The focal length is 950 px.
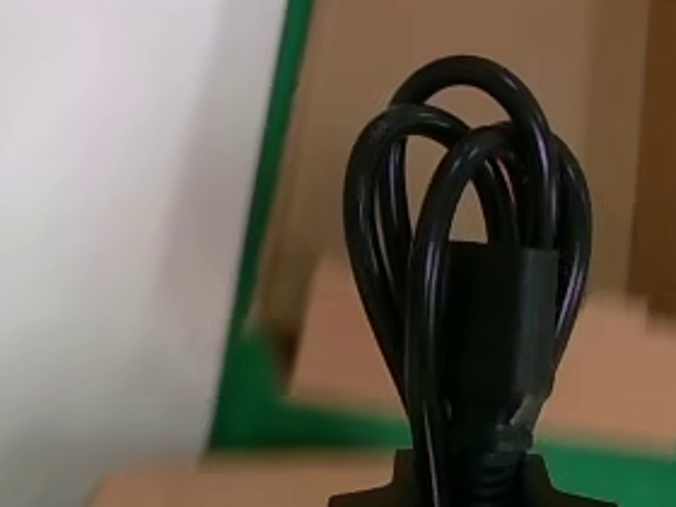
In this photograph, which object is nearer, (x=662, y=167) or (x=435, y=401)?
(x=435, y=401)

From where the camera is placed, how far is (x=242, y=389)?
1.307 feet

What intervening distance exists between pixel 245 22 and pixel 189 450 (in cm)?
17.9

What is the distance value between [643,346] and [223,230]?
181mm

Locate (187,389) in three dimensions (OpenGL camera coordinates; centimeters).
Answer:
(-5.9, -5.3, -39.1)

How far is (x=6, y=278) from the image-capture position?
14.71 inches

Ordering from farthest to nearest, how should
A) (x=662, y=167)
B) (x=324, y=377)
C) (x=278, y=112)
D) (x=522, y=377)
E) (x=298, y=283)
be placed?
(x=662, y=167) > (x=278, y=112) > (x=298, y=283) > (x=324, y=377) > (x=522, y=377)

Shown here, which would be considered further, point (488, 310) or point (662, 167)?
point (662, 167)

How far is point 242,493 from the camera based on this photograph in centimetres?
36.9

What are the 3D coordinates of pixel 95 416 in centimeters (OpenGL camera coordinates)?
(-9.2, -6.1, -38.0)

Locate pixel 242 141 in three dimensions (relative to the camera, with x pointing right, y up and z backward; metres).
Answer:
(-0.040, 0.048, -0.405)

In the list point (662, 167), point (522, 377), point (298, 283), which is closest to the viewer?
point (522, 377)

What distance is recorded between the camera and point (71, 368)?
378mm

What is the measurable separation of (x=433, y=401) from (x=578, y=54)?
359mm

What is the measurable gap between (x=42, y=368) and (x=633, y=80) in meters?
0.307

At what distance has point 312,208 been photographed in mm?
392

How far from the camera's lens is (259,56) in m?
0.411

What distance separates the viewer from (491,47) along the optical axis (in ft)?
1.478

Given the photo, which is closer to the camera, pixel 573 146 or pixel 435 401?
pixel 435 401

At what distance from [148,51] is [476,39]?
0.156 m

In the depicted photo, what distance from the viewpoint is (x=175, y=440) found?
1.272 feet

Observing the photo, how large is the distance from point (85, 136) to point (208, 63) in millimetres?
60

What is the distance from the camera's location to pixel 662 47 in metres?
0.458
